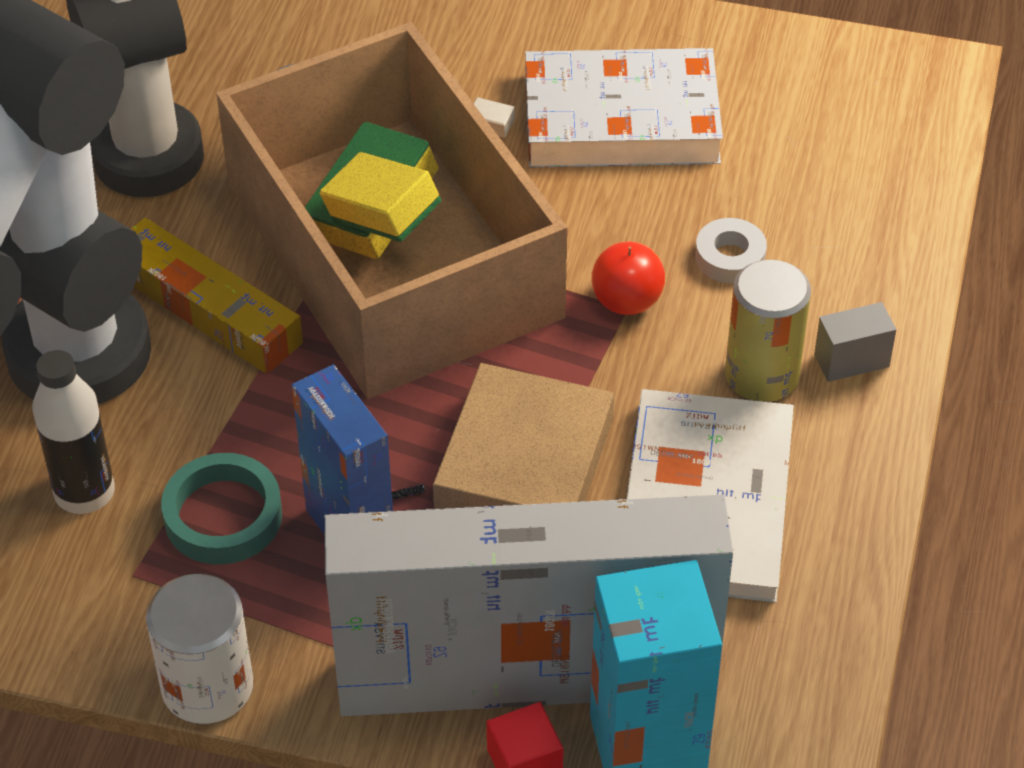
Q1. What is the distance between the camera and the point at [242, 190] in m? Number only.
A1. 2.27

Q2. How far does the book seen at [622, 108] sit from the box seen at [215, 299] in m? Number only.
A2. 0.45

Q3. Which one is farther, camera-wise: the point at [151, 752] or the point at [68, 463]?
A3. point at [151, 752]

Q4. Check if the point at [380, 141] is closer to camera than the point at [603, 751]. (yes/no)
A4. No.

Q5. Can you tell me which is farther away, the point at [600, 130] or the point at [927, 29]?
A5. point at [927, 29]

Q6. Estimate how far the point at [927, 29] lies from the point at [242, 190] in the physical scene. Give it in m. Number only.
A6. 1.81

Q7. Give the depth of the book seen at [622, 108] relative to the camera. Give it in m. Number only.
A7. 2.33

